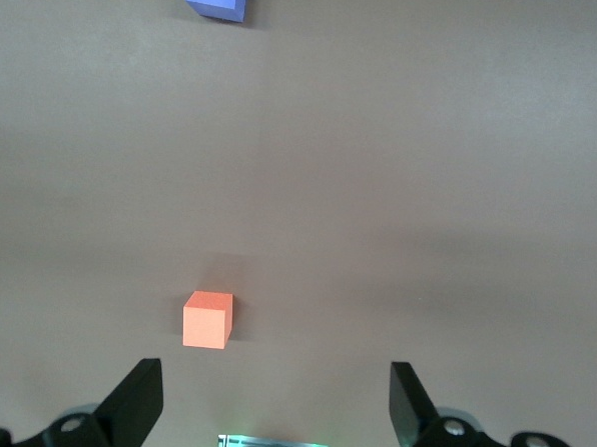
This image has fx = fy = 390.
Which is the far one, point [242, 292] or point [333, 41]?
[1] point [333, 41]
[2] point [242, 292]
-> 2
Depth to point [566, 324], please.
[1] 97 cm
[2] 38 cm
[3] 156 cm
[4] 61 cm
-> 4
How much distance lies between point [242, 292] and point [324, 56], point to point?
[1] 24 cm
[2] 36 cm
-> 2
